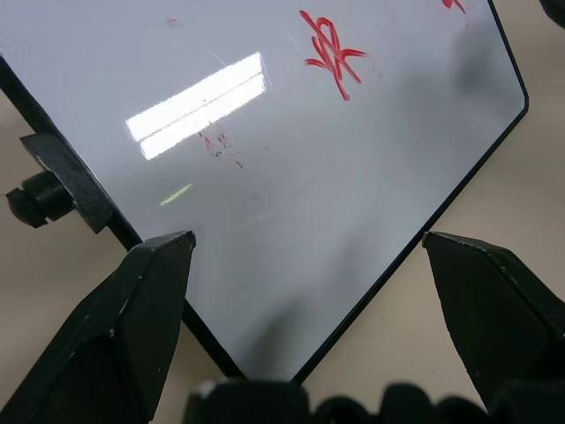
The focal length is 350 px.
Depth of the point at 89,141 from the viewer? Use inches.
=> 4
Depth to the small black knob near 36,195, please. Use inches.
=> 4
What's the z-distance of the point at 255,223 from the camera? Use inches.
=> 5
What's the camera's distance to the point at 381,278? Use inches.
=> 7
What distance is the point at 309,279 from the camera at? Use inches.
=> 6
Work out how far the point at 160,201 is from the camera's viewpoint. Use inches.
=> 5
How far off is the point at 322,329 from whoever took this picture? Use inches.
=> 6
